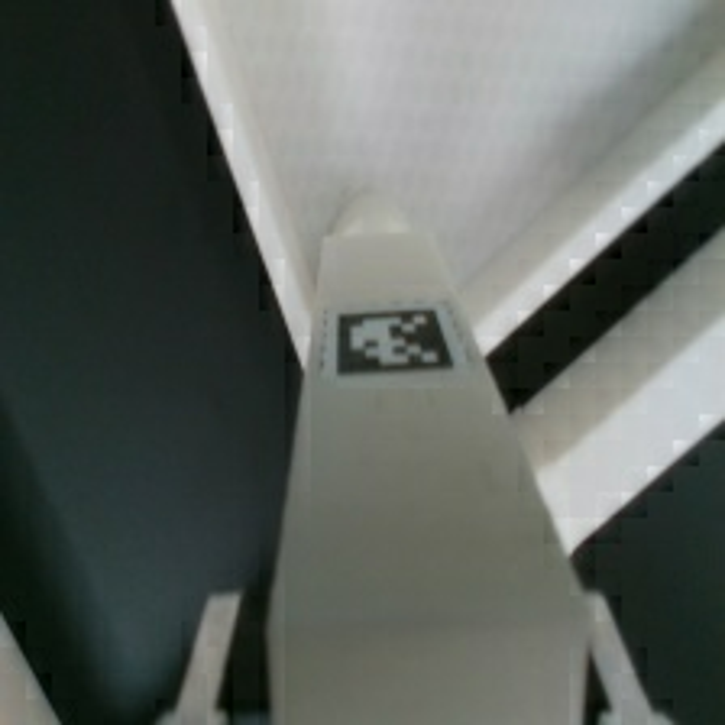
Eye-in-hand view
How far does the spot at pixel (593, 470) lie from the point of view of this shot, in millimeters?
170 millimetres
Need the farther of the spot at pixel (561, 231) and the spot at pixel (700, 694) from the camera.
the spot at pixel (700, 694)
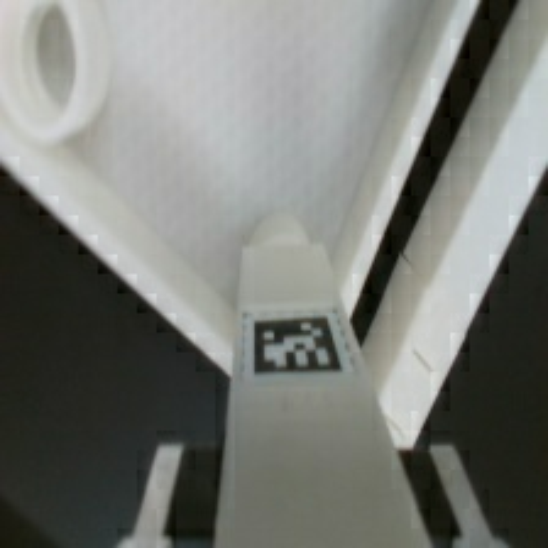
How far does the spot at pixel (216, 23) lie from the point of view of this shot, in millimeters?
163 millimetres
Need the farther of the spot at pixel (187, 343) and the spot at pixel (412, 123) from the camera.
the spot at pixel (187, 343)
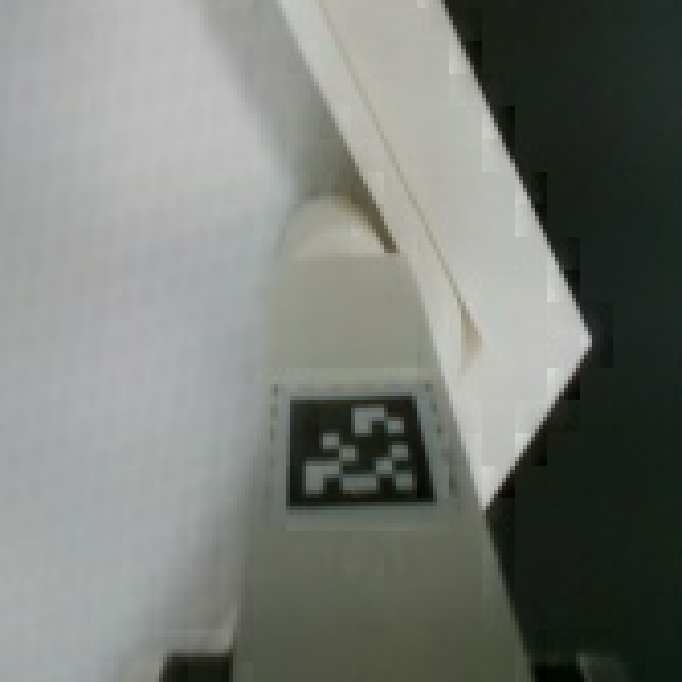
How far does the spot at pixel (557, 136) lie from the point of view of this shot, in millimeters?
185 millimetres
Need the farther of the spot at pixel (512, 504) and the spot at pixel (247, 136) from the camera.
the spot at pixel (512, 504)
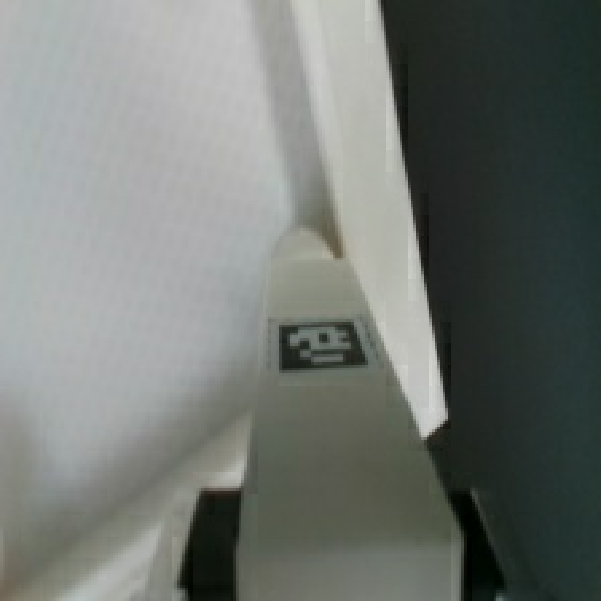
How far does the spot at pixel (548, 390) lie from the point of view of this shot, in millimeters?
215 millimetres
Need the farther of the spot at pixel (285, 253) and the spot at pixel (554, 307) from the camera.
the spot at pixel (554, 307)
